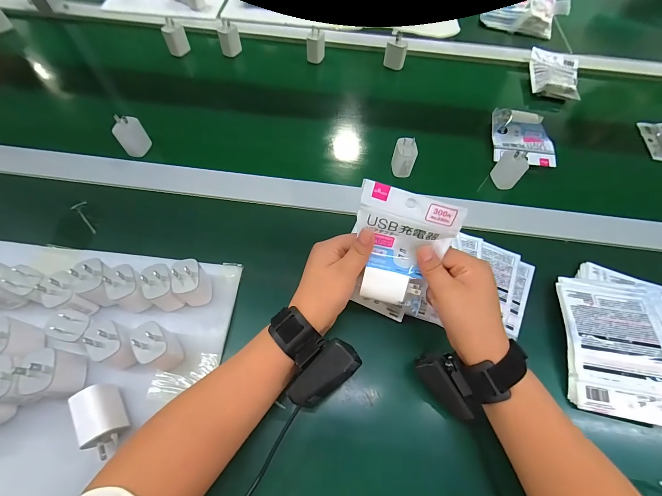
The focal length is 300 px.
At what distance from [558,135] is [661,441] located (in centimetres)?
124.8

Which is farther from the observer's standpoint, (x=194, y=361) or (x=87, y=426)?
(x=194, y=361)

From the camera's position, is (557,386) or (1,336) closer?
(1,336)

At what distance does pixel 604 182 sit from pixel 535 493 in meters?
1.287

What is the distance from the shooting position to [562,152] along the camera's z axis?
1225 mm

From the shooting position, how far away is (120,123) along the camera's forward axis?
0.459m

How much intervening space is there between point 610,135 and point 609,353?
1113 millimetres

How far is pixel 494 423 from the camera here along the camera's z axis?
11.19 inches

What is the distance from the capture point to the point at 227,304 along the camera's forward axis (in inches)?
14.60

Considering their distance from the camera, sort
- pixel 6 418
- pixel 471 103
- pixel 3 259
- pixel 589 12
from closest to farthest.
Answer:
pixel 6 418 < pixel 3 259 < pixel 471 103 < pixel 589 12

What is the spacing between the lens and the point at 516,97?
2.031 ft

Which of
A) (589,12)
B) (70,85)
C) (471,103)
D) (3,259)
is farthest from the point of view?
(70,85)

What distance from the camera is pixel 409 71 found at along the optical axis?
0.657 meters

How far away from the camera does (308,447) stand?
12.23 inches

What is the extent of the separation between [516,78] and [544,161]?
237 mm

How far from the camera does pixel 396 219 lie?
289 mm

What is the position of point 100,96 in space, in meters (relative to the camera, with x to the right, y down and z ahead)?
(-0.693, -0.456, 0.909)

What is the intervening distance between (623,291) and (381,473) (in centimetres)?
37.6

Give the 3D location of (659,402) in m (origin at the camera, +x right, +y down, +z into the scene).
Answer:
(0.345, 0.163, 0.318)

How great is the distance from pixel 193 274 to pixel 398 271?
8.77 inches

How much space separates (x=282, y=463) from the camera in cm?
30.2

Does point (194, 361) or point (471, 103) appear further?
point (471, 103)

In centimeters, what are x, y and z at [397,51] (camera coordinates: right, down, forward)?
(13.6, -40.0, 61.8)
